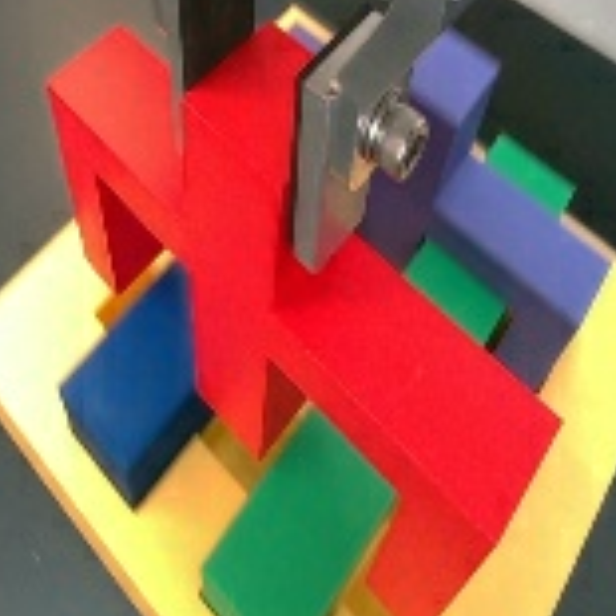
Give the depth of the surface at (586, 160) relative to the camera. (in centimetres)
About 37.4 centimetres from the camera.

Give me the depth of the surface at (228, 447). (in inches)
Its depth is about 11.1 inches.

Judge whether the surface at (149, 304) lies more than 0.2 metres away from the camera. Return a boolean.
true

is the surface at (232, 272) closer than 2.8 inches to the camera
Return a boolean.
false

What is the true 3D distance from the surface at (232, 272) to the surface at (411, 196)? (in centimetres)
I get 11.9 centimetres.

